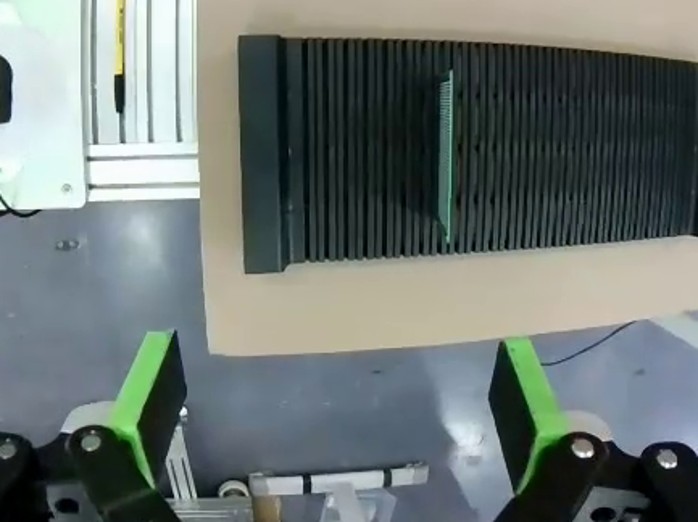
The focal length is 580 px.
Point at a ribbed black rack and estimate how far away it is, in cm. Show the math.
Location: (584, 147)
Opposite edges: (486, 44), (486, 250)
Apparent size = 250 - 44 = 206 px
True size ≈ 17.5 cm
Distance from the camera = focal length × true size / apparent size = 580 × 17.5 / 206 = 49.3 cm
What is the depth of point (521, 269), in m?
0.512
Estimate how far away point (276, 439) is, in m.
1.500
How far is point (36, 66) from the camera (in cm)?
48.8
